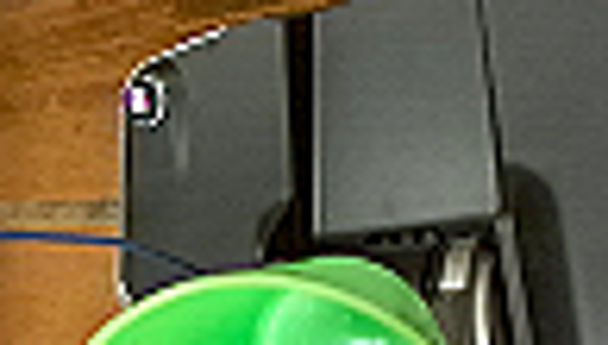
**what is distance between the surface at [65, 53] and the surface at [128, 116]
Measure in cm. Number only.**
57.3

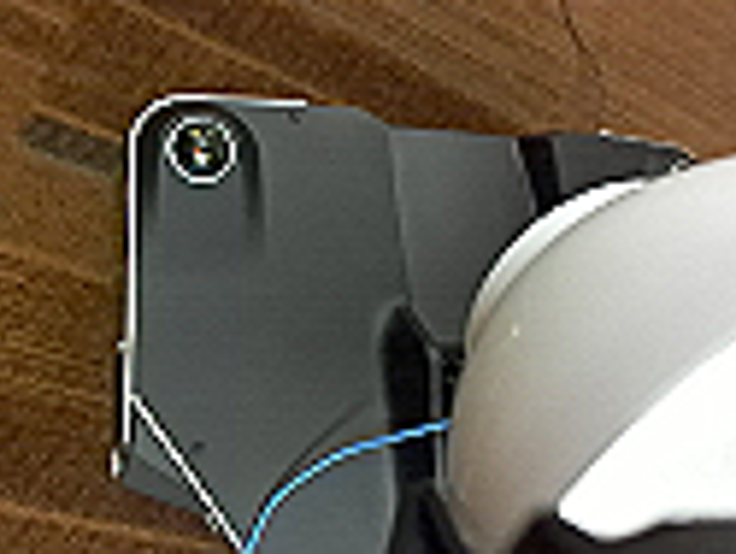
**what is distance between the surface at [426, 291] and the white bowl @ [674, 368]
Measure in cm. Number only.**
34.6

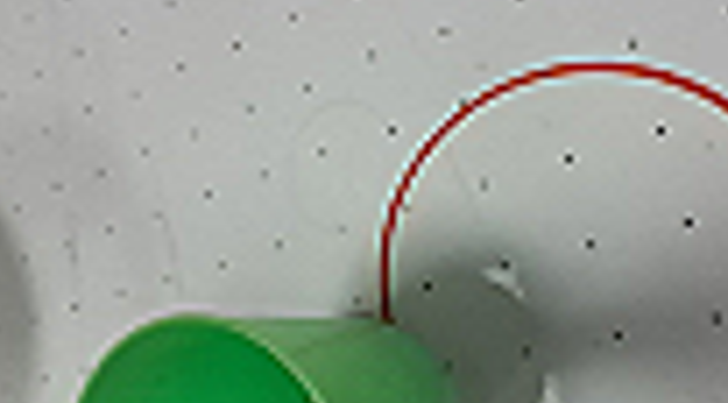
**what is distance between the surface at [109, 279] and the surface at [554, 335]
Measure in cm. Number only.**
17.7

